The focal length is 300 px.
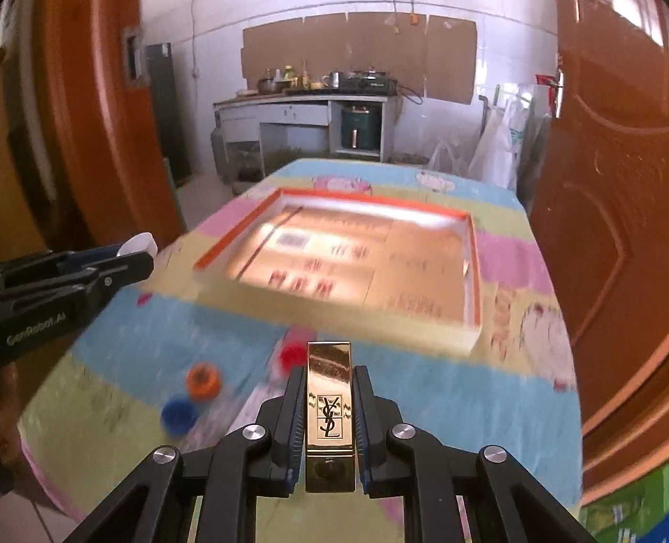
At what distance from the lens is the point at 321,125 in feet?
5.46

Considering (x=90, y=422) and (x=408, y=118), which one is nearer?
(x=90, y=422)

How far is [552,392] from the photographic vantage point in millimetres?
200

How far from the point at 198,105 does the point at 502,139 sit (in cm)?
257.3

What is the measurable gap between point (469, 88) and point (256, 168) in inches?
64.99

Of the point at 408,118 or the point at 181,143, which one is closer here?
the point at 408,118

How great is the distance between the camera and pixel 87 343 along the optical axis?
0.25 metres

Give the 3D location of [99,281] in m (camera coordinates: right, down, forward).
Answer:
(-0.124, 0.002, 0.120)

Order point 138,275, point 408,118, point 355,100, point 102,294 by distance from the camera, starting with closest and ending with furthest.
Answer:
point 102,294 → point 138,275 → point 355,100 → point 408,118

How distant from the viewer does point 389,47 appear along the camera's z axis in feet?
5.31

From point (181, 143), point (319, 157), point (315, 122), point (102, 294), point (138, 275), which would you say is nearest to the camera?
point (102, 294)

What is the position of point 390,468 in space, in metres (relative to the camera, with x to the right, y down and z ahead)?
(0.014, 0.048, 0.061)

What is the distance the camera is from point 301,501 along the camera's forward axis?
150mm

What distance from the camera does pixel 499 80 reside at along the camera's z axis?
1496 mm

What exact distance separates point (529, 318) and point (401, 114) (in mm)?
1961

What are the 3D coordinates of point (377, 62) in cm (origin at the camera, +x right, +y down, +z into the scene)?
(30.4, -149.9, 171.1)

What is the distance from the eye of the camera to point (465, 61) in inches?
59.15

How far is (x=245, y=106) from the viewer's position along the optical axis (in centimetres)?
170.6

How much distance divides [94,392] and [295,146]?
214.2cm

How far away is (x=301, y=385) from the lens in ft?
0.33

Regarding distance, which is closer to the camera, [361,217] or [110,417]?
[110,417]

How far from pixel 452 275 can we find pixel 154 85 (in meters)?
2.90

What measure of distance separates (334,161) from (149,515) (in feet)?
2.40
